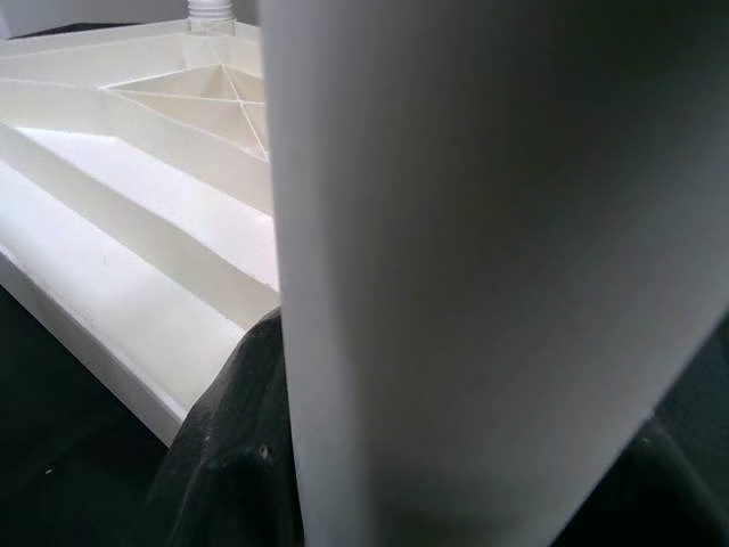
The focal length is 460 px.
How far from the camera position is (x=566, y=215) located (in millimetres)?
46

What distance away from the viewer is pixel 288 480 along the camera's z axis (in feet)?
0.192

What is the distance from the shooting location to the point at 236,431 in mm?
57

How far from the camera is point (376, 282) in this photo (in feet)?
0.172

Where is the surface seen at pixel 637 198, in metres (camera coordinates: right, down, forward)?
(0.027, -0.007, 0.045)

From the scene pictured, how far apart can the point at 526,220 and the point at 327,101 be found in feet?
0.077

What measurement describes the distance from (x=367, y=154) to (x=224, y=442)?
0.126 feet

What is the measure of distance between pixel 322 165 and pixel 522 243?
23 millimetres

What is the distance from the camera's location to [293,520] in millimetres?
60

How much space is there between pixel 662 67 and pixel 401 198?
0.085 feet

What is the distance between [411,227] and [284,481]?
36 millimetres

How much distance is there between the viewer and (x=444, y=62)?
0.042 metres

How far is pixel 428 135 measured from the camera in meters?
0.044

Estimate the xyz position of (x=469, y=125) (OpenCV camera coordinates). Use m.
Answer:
(0.010, -0.013, 0.043)

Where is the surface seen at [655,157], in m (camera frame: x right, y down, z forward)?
(0.028, -0.011, 0.044)

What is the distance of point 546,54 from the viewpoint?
0.132 ft

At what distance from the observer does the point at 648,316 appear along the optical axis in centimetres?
5.3
